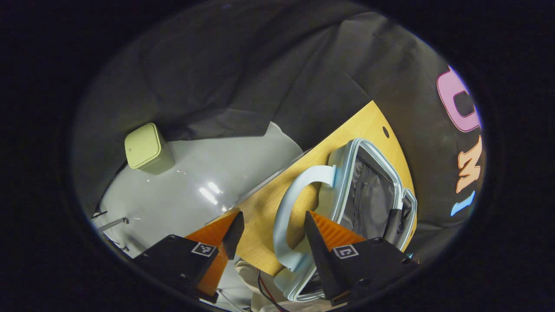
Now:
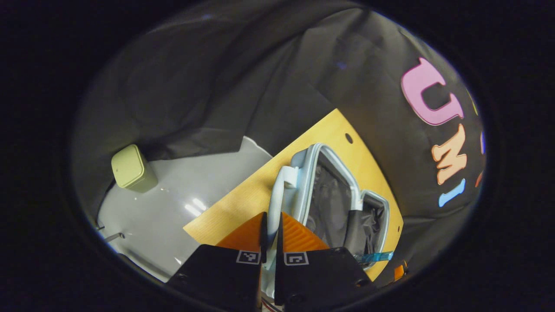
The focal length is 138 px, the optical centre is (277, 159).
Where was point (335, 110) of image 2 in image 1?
[371, 102]
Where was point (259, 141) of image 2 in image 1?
[284, 127]
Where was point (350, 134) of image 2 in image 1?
[387, 127]
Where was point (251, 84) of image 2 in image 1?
[286, 66]
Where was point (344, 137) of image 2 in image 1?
[382, 130]
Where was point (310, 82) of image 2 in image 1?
[347, 70]
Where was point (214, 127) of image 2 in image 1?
[241, 108]
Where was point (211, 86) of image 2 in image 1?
[243, 63]
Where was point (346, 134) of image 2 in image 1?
[383, 127]
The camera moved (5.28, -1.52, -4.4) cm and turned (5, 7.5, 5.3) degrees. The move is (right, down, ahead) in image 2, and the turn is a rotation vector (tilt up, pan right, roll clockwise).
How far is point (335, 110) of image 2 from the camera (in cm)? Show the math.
In image 1: (371, 102)
Lens distortion: too large to triangulate
Estimated depth ~ 59.7 cm
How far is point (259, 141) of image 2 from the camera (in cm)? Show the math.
In image 1: (284, 127)
Lens distortion: small
With the camera's turn undone = (284, 127) rotated by (-5, -7.5, -5.3) degrees = (264, 140)
Parallax in x = 264 - 259 = 5 px, too small to triangulate
Estimated depth ~ 107.1 cm
